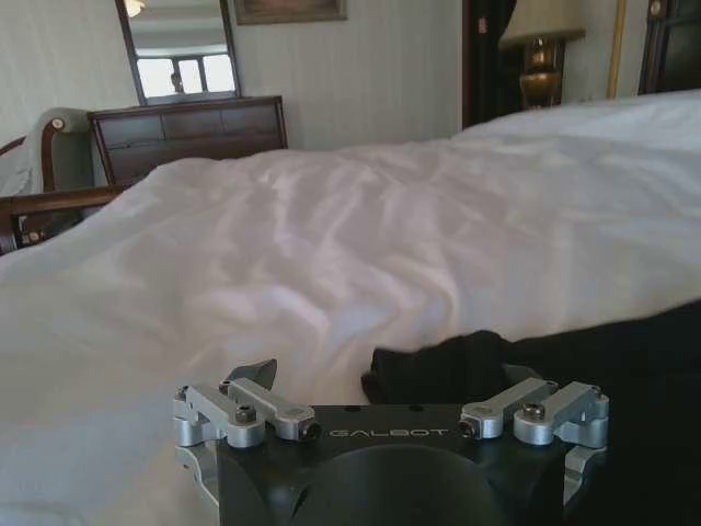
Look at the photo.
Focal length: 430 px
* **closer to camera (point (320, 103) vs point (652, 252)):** Point (652, 252).
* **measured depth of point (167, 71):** 295.5 cm.
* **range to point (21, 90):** 279.6 cm.
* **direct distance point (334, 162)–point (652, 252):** 71.7 cm.
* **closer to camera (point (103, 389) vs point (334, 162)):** Point (103, 389).
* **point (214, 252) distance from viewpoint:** 43.8 cm.
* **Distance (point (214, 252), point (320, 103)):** 315.9 cm.
